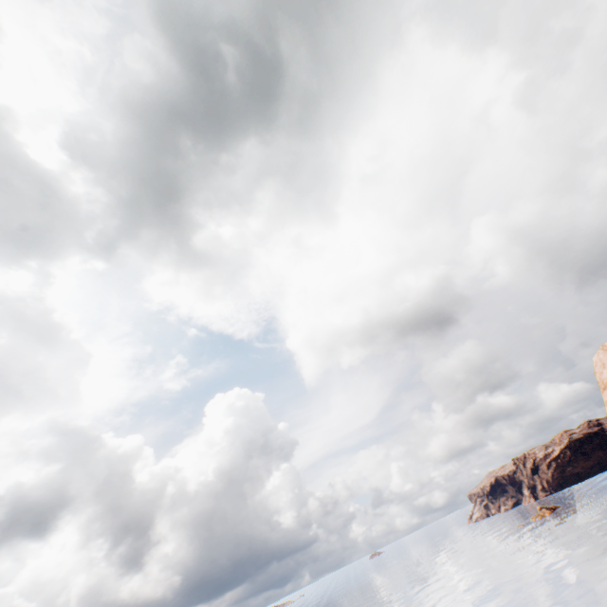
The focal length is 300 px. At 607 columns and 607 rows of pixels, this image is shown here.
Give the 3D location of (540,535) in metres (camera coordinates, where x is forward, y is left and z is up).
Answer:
(65.94, -51.41, -50.38)

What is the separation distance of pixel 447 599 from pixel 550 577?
21.2 m

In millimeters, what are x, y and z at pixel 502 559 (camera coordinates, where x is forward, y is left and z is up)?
(62344, -40816, -52505)

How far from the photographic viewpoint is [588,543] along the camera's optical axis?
4691 cm

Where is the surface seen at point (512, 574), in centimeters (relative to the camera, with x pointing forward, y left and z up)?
(5034, -3469, -4492)

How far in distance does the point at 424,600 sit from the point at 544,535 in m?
29.0

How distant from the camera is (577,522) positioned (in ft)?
203

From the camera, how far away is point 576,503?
262 feet

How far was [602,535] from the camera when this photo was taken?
156 feet

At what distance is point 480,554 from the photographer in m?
76.4

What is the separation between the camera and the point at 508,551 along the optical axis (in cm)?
6569

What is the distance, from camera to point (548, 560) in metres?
48.6

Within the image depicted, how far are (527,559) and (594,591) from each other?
2773 centimetres

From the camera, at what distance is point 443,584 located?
6550cm

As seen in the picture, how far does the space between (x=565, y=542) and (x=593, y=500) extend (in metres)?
32.0

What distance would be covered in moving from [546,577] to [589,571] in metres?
7.01

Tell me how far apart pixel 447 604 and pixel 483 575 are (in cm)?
1173

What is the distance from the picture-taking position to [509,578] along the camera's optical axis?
49281 mm
